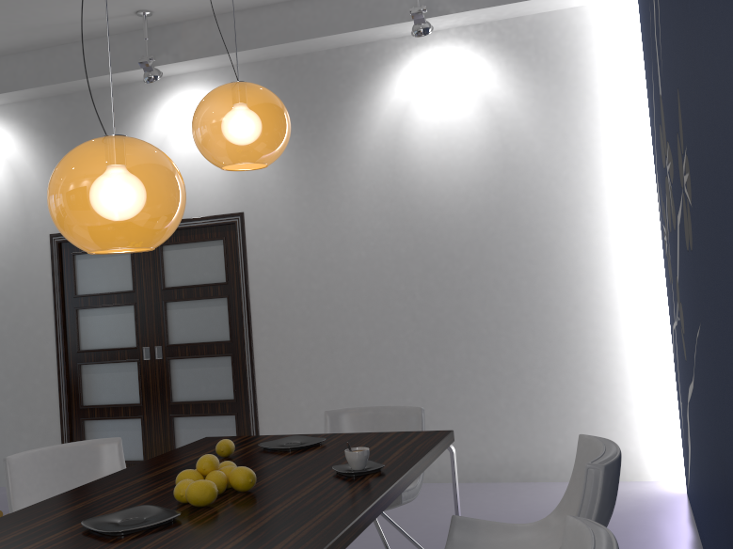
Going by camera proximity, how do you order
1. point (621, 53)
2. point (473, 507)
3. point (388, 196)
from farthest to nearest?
point (388, 196), point (621, 53), point (473, 507)

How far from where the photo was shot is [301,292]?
20.4ft

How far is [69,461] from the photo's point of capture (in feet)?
12.2

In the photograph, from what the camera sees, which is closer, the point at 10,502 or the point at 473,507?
the point at 10,502

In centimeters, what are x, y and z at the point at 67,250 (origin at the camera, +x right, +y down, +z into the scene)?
(-246, -20, 685)

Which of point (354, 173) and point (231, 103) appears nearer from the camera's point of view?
point (231, 103)

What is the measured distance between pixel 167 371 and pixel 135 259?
929 millimetres

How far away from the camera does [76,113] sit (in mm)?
6799

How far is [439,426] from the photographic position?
591 cm

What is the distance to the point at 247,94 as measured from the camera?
2.88 metres

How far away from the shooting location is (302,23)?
590 centimetres

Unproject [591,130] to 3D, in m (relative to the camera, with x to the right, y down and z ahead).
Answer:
(1.52, -0.97, 5.60)

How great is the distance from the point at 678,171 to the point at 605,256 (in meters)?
2.34

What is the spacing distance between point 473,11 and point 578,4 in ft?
2.32

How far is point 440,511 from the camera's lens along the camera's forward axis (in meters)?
5.16

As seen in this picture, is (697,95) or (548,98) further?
(548,98)

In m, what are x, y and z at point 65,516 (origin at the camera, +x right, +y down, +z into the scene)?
(-0.88, 0.71, 2.46)

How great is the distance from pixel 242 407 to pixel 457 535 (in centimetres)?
363

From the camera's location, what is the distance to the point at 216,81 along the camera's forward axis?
253 inches

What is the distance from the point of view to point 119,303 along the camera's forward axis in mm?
6704

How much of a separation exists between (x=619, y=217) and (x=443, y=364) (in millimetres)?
1565

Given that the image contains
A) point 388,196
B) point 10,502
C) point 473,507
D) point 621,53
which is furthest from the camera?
point 388,196

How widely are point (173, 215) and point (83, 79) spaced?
478 centimetres
